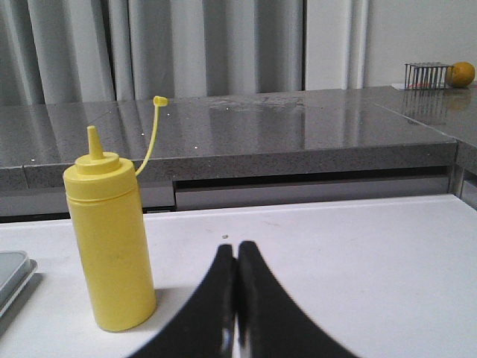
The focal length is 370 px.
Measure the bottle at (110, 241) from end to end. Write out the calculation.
Actual span ≈ 20.0 cm
Endpoints: (91, 126), (126, 328)
Apparent span = √((126 - 91)² + (328 - 126)²) = 205 px
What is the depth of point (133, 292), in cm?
35.9
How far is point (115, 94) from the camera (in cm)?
117.7
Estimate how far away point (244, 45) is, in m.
1.149
